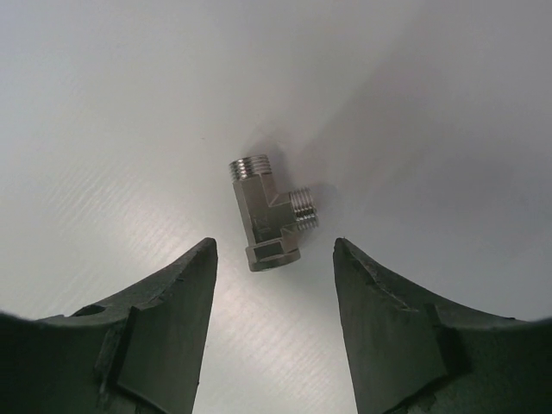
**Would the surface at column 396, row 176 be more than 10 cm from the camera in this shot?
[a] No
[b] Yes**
b

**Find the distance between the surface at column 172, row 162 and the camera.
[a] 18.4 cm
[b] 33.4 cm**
a

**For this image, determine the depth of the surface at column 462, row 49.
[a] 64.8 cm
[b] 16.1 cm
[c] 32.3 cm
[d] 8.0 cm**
b

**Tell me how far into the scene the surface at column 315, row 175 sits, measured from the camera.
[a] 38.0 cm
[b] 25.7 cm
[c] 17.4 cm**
c

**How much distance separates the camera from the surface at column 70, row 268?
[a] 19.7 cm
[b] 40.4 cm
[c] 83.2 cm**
a

